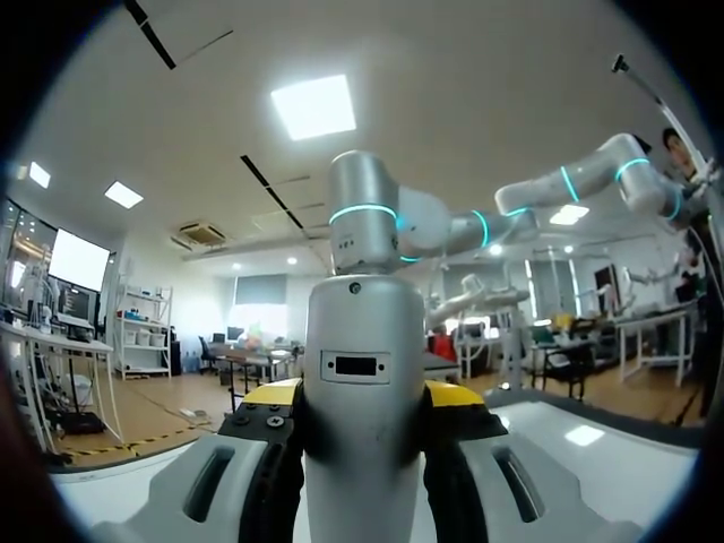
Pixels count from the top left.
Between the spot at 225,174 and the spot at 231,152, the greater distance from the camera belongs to the spot at 225,174.
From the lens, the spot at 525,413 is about 33 centimetres away.
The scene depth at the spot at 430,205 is 36 centimetres.
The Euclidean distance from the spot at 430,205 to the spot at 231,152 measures 239 centimetres.
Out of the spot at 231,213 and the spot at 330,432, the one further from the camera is the spot at 231,213.
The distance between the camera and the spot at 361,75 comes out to 128 centimetres.
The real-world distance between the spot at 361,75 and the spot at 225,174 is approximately 181 centimetres.
